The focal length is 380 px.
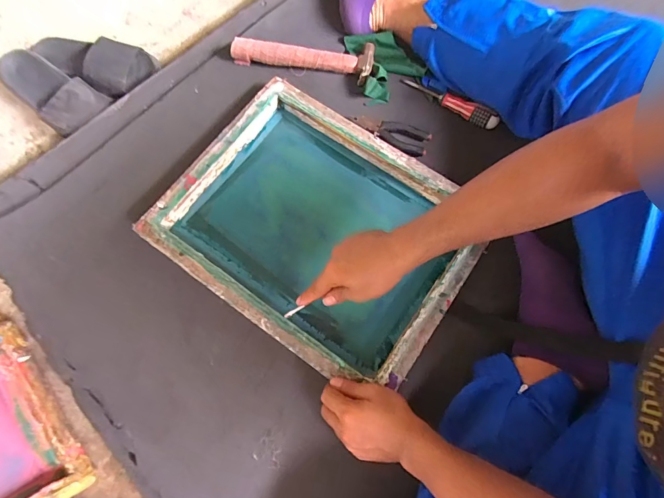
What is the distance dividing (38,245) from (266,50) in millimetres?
501

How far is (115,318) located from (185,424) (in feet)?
0.637

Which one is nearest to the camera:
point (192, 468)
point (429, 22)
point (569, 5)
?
point (192, 468)

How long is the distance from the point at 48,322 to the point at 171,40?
0.609 meters

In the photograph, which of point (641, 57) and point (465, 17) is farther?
point (465, 17)

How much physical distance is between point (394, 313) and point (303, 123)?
36.8 cm

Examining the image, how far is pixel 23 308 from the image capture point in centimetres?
56.4

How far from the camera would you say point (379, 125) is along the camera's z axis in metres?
0.666

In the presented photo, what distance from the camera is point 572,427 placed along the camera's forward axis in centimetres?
46.3

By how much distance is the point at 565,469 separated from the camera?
0.436 metres

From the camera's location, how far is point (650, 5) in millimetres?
757

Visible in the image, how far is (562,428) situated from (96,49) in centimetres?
100.6

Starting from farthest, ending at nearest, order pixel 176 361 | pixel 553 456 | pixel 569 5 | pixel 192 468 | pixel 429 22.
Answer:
pixel 569 5 → pixel 429 22 → pixel 176 361 → pixel 192 468 → pixel 553 456

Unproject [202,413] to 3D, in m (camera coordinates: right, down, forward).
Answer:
(-0.183, 0.232, 0.540)

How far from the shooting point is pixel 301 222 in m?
0.636

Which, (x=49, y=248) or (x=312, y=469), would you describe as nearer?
(x=312, y=469)

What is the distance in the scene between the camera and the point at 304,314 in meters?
0.586

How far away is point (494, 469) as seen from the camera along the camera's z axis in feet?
1.319

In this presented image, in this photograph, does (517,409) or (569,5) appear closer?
(517,409)

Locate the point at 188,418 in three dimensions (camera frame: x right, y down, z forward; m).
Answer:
(-0.201, 0.237, 0.535)

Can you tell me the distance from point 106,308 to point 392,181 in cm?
49.8

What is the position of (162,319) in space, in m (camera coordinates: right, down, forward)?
(-0.258, 0.108, 0.584)

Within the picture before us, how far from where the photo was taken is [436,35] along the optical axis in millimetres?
639
